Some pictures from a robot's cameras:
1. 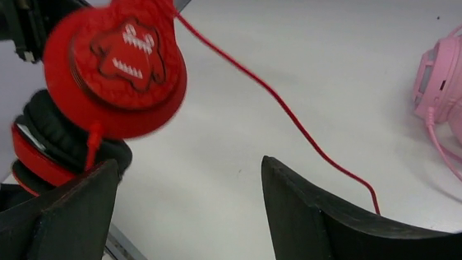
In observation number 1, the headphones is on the left.
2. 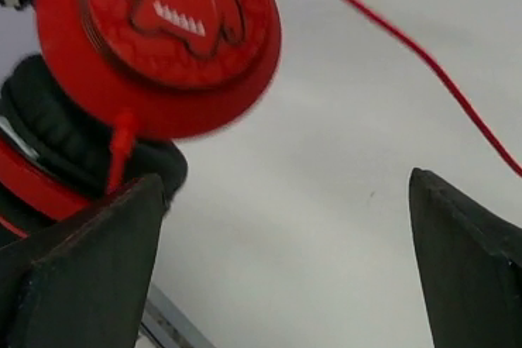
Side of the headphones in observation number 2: left.
